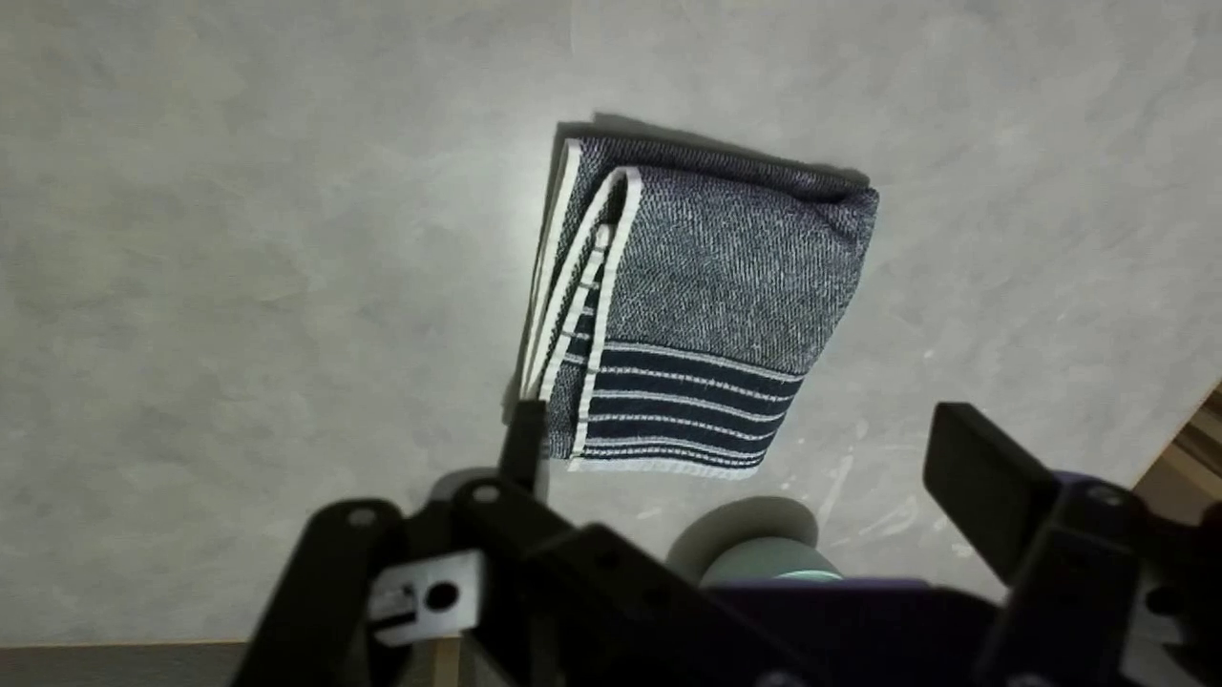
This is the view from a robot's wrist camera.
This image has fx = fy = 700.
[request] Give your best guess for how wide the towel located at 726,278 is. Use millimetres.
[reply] 213 mm
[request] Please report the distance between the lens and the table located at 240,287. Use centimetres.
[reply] 44.4 cm
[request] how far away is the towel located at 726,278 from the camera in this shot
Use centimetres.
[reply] 46.4 cm
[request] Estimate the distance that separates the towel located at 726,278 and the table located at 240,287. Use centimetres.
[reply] 31.2 cm
